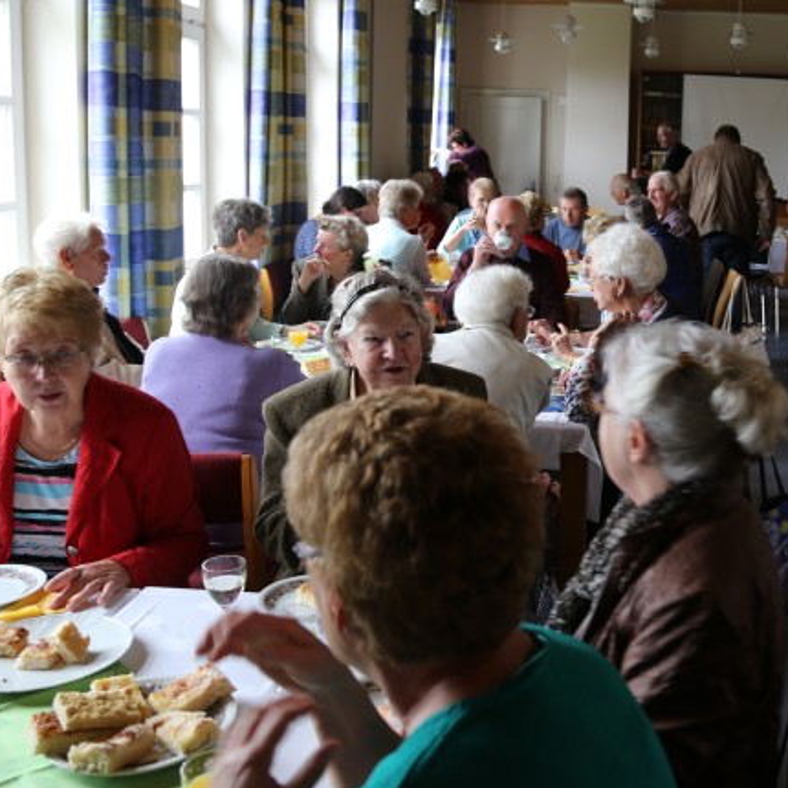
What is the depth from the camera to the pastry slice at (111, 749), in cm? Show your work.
Edge pixels: (68, 764), (154, 734)
True size across the view ≈ 12.3 cm
Size in the image = √((154 − 68)² + (764 − 734)²) = 91 px
Focal length ≈ 1200 px
Distance from the camera = focal length × true size ÷ size in the image = 1200 × 12.3 ÷ 91 = 162.2 cm
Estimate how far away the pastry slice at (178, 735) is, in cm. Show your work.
Edge pixels: (152, 730), (219, 730)
True size across the view ≈ 9.2 cm
Size in the image = 219 − 152 = 67 px
Distance from the camera = focal length × true size ÷ size in the image = 1200 × 9.2 ÷ 67 = 164.8 cm
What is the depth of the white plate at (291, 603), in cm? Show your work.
Edge pixels: (258, 598), (321, 630)
True size across the view ≈ 12.5 cm
Size in the image = √((321 − 258)² + (630 − 598)²) = 71 px
Distance from the camera = focal length × true size ÷ size in the image = 1200 × 12.5 ÷ 71 = 211.3 cm
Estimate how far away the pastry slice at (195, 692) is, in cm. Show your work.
Edge pixels: (156, 712), (226, 677)
True size across the view ≈ 11.6 cm
Size in the image = √((226 − 156)² + (712 − 677)²) = 78 px
Distance from the camera = focal length × true size ÷ size in the image = 1200 × 11.6 ÷ 78 = 178.5 cm
